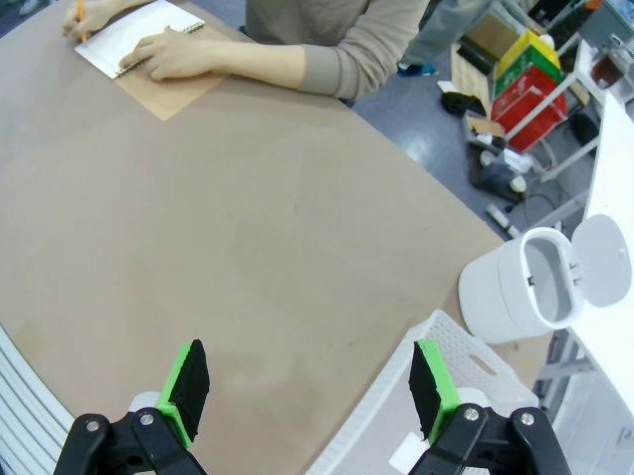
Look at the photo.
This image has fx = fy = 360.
**Question:** What's the camera depth reading for point (42, 187)?
**Answer:** 40 cm

**Question:** Where in the image do you see a notebook, and how far from the camera (in centimeters)?
**Answer:** (136, 32), 53 cm

